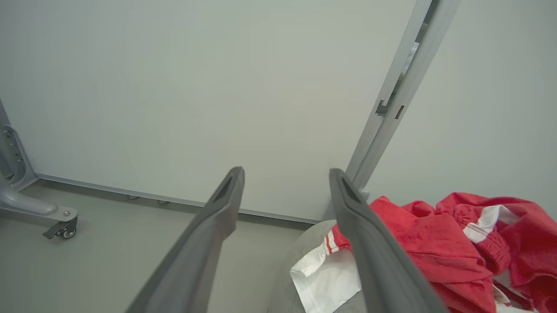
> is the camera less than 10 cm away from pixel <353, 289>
nope
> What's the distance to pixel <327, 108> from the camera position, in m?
Roughly 0.522 m from the viewpoint.
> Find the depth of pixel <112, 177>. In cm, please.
That's 63.2 cm.
